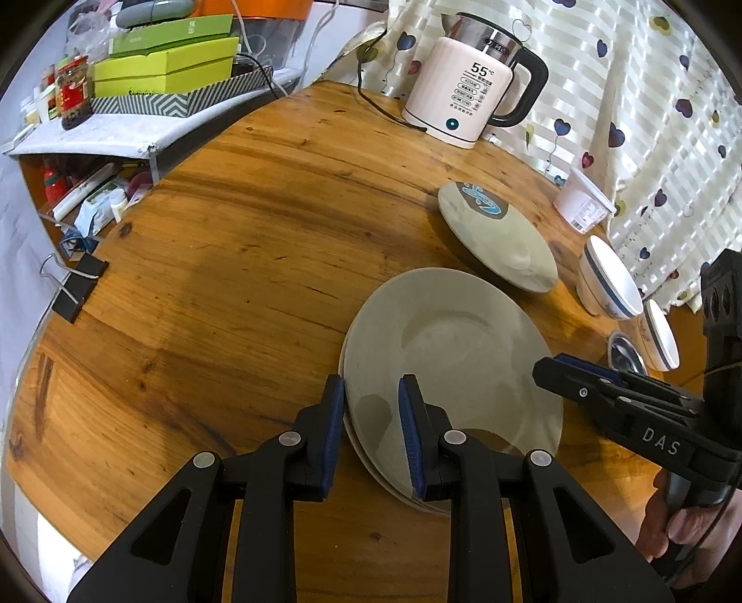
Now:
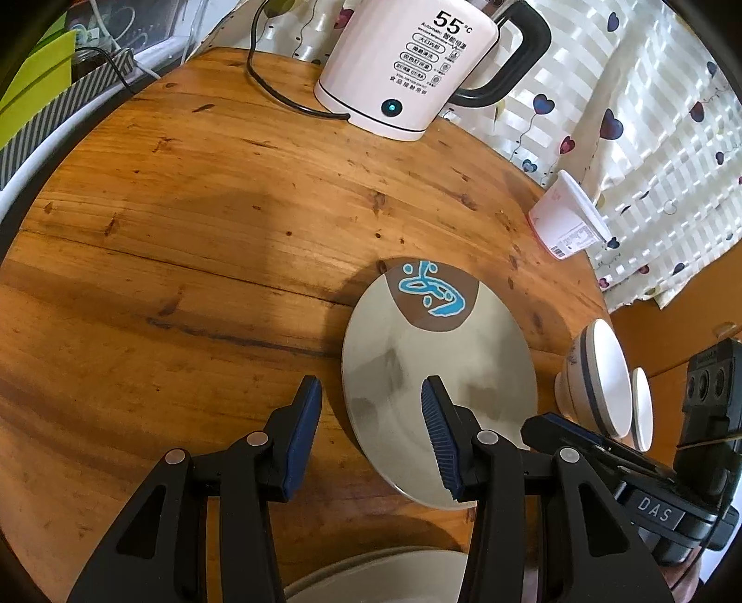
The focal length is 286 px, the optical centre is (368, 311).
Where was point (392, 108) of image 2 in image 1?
[452, 124]
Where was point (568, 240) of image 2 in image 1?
[582, 213]
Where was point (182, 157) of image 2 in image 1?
[337, 128]
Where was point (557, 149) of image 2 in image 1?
[579, 163]
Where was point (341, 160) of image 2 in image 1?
[425, 148]
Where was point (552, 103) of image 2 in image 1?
[568, 125]
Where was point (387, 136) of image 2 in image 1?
[451, 143]
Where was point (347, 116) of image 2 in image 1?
[425, 129]
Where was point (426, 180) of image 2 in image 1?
[476, 167]
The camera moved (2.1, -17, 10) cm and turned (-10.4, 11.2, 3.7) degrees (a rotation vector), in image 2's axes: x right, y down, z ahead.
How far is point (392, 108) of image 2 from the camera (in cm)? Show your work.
In image 1: (452, 124)
Lens distortion: too large to triangulate
Depth ≈ 22.8 cm
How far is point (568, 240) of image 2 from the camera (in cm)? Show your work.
In image 1: (582, 213)
Lens distortion: too large to triangulate
Depth ≈ 29.9 cm
